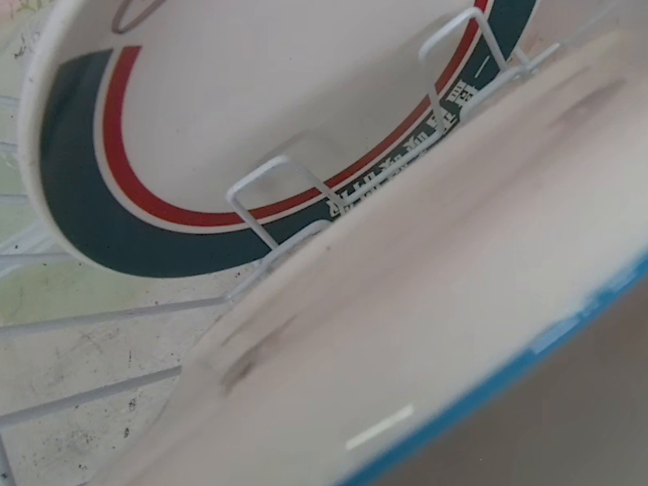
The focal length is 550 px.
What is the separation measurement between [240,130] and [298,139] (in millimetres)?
26

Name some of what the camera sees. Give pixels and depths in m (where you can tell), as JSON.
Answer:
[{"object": "blue-edged plate", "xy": [418, 314]}, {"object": "banded plate", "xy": [282, 33], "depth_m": 0.160}]

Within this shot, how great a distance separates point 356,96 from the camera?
19.9cm

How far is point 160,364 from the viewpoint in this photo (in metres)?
0.287

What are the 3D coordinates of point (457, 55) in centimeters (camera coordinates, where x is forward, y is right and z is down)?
(21.0, 5.4, -7.1)

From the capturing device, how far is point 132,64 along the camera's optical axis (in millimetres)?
141

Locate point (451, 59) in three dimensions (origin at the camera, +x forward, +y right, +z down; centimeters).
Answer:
(21.1, 5.2, -7.0)

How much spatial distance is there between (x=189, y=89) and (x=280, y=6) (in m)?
0.033

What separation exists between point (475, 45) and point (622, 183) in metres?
0.169

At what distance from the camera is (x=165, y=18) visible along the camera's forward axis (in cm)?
13.6

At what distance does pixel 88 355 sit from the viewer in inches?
11.92

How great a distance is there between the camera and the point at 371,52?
0.609 feet

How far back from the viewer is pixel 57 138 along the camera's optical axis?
0.452 ft

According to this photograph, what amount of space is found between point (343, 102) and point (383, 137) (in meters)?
0.035

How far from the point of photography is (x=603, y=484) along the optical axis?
0.061 m
